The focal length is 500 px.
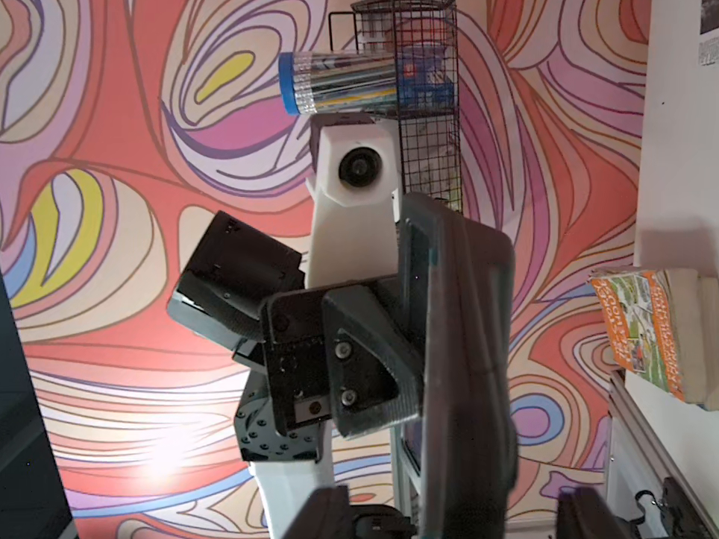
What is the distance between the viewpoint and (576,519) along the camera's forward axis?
0.081 meters

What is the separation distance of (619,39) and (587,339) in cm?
44.4

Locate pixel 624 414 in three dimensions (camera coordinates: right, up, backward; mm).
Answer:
(422, -218, -747)

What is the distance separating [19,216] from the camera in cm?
82.2

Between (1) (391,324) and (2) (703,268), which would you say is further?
(2) (703,268)

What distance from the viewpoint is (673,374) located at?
487 millimetres

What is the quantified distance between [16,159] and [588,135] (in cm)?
80.7

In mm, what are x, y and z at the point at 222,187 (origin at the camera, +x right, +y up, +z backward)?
(-189, 114, -776)

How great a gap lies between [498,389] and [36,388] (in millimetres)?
985

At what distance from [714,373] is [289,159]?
60.2 cm

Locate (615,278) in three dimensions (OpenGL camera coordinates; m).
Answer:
(0.323, -0.012, -0.584)

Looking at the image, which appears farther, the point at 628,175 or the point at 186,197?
the point at 186,197

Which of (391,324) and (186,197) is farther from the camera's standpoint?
(186,197)

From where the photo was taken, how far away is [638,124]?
2.210 feet

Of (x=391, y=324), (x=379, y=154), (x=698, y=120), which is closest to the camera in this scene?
(x=391, y=324)

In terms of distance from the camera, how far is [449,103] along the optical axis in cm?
58.1

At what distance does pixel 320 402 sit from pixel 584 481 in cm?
79.2

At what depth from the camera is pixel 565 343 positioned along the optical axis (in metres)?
0.795

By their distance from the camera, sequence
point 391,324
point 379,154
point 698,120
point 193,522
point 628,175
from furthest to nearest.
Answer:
point 193,522
point 628,175
point 698,120
point 379,154
point 391,324

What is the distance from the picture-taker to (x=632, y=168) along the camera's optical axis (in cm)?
69.3

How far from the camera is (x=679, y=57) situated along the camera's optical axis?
515 millimetres

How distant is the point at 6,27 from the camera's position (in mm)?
738

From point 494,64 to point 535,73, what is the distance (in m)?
0.062
